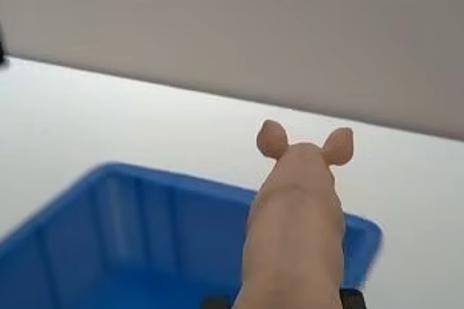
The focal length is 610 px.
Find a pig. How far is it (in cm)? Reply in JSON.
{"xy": [297, 252], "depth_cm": 15.2}
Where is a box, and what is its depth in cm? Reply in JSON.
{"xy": [8, 299], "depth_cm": 30.7}
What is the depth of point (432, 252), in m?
0.413
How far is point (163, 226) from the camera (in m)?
0.372
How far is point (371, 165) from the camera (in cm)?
51.1
